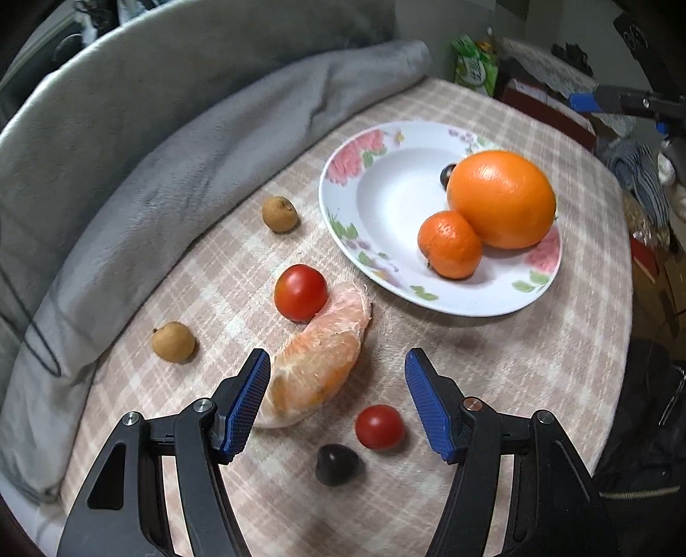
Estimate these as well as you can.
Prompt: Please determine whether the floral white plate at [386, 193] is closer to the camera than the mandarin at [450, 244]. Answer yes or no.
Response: No.

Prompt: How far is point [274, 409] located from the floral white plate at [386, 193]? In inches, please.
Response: 6.5

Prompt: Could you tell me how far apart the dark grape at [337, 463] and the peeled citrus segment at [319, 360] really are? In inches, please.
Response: 2.1

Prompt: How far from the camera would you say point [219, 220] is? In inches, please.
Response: 8.2

